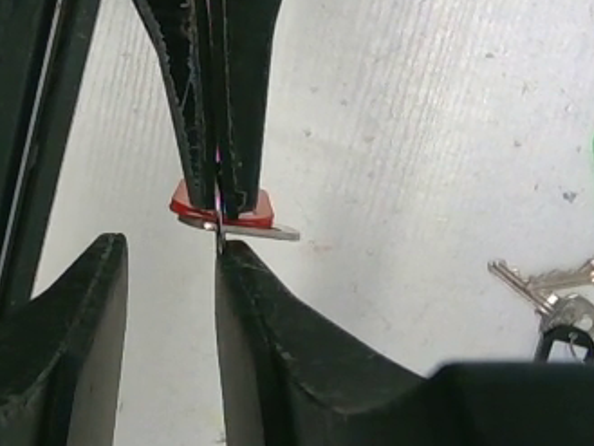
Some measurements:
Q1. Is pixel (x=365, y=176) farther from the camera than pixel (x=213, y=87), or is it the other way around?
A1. Probably pixel (x=365, y=176).

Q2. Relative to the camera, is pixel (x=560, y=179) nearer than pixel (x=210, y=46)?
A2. no

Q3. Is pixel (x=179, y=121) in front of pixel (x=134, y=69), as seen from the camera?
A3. yes

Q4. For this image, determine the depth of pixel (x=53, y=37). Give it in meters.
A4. Approximately 0.318 metres.

